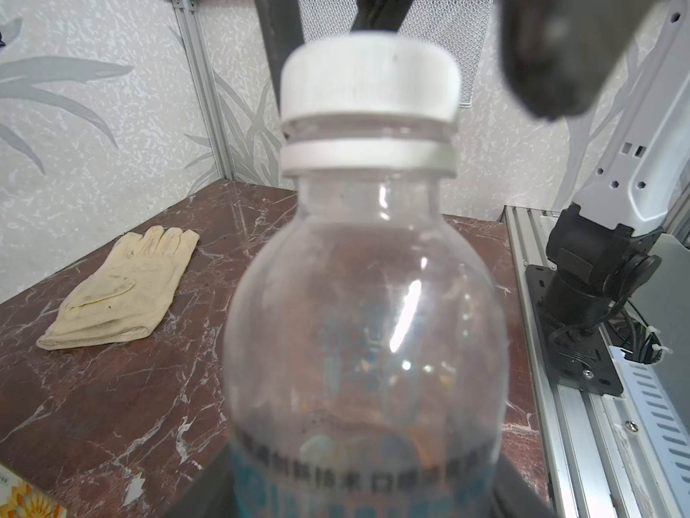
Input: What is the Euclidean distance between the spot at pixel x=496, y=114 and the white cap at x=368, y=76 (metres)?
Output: Best guess: 0.633 m.
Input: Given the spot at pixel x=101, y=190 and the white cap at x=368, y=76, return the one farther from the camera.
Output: The spot at pixel x=101, y=190 is farther.
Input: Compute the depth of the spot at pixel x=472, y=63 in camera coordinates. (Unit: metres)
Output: About 0.507 m from the camera.
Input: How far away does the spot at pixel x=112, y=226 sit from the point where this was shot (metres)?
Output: The spot at pixel x=112, y=226 sits about 0.594 m away.
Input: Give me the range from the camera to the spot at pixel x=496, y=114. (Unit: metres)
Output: The spot at pixel x=496, y=114 sits about 0.556 m away.
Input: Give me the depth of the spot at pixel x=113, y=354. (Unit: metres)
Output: Looks like 0.366 m.
